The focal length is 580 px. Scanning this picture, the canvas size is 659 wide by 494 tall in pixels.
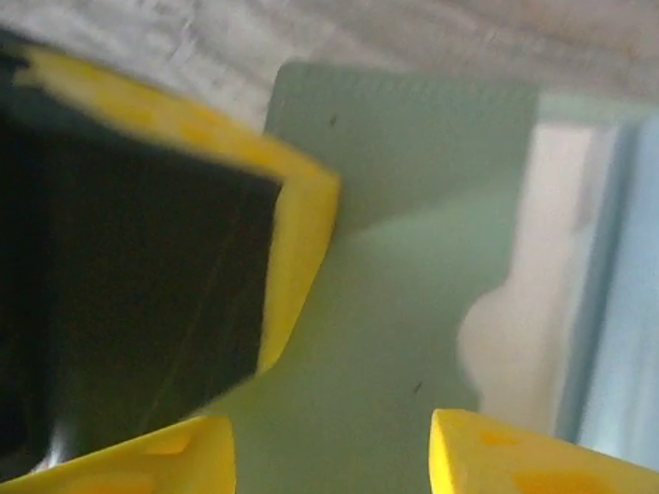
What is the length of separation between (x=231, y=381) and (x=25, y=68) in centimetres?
5.9

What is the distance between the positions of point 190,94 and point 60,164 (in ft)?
0.27

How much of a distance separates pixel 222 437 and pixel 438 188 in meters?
0.07

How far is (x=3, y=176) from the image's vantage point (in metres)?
0.07

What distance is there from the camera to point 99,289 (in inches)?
3.01

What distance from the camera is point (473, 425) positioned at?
0.277 feet

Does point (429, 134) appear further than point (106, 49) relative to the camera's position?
No

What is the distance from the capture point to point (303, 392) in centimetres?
12.5

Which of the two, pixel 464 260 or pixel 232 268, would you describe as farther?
pixel 464 260

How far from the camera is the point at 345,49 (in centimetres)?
13.2

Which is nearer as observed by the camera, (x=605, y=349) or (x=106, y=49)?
(x=605, y=349)

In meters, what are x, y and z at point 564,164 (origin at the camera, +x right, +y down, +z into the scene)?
(0.048, -0.017, 0.116)

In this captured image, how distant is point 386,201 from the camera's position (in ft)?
0.40

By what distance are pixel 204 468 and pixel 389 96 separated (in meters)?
0.09

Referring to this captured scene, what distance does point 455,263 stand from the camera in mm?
119

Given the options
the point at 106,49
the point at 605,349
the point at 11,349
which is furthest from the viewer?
the point at 106,49

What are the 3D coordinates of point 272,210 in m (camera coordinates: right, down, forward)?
(-0.009, -0.006, 0.086)

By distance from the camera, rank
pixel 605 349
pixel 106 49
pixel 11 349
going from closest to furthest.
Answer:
pixel 11 349 → pixel 605 349 → pixel 106 49

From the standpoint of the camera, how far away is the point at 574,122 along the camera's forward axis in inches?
4.57

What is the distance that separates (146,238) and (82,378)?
0.93 inches

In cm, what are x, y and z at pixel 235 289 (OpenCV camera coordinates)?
(-1.5, 0.7, 8.9)

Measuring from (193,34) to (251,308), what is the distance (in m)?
0.08

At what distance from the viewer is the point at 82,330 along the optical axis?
7.8 cm
